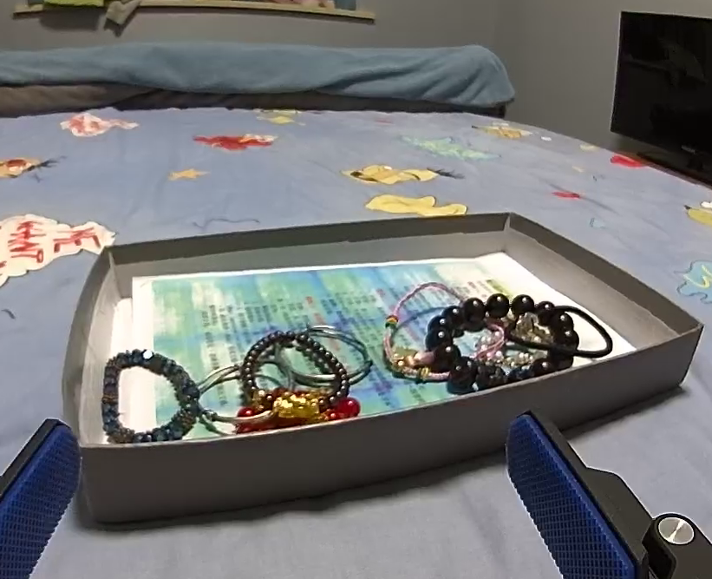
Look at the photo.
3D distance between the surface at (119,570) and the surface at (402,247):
27.9 centimetres
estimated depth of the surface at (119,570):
14.0 centimetres
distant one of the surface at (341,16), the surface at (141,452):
The surface at (341,16)
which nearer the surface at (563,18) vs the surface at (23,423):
The surface at (23,423)
